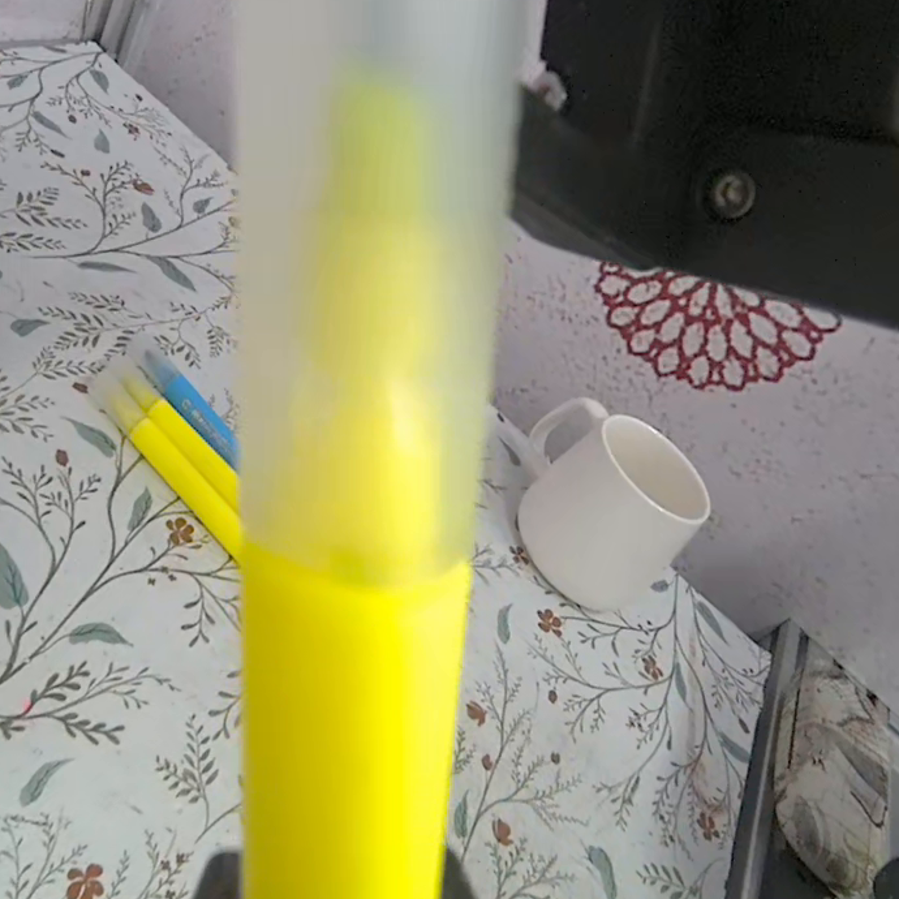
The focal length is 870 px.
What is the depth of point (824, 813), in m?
0.487
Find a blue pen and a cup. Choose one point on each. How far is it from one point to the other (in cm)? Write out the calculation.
Blue pen: pixel (173, 383), depth ≈ 48.6 cm
Cup: pixel (616, 497), depth ≈ 52.0 cm
Difference across the image ≈ 26.4 cm
Depth difference = 52.0 − 48.6 = 3.4 cm
Straight-line distance = √(difference across the image² + depth difference²) = √(26.4² + 3.4²) = 26.6 cm
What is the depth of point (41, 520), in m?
0.398
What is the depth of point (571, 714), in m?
0.485
